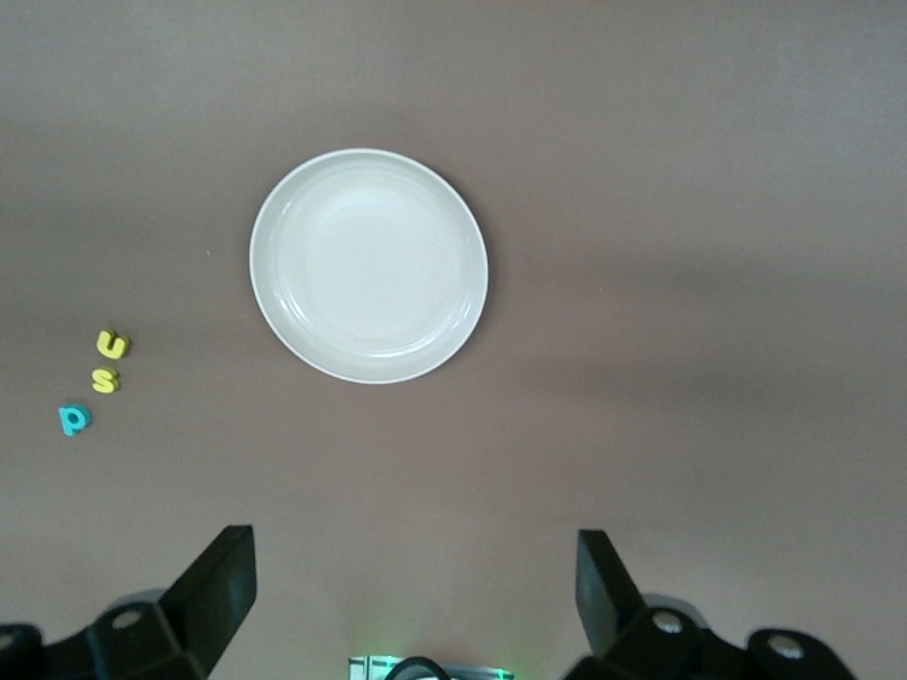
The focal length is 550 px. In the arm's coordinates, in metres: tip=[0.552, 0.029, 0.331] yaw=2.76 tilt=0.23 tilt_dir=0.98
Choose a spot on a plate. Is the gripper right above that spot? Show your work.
Plate: pixel (370, 261)
Spot straight below the gripper: (458, 284)
Offset right in the image ≈ -0.075 m
Offset up in the image ≈ 0.021 m
Image right, in the arm's axes = (cos(yaw), sin(yaw)) = (cos(2.76), sin(2.76)) = (-0.928, 0.372)
Image up, in the arm's axes = (-sin(yaw), cos(yaw)) = (-0.372, -0.928)
Move = offset right · image right + offset up · image up = -0.075 · (-0.928, 0.372) + 0.021 · (-0.372, -0.928) = (0.062, -0.047) m
Goal = tip + move = (0.552, 0.029) + (0.062, -0.047) = (0.614, -0.018) m
Distance to move = √(0.062² + (-0.047)²) = 0.078 m
Lined up (within 0.02 m)? 0.078 ≥ 0.02, so no
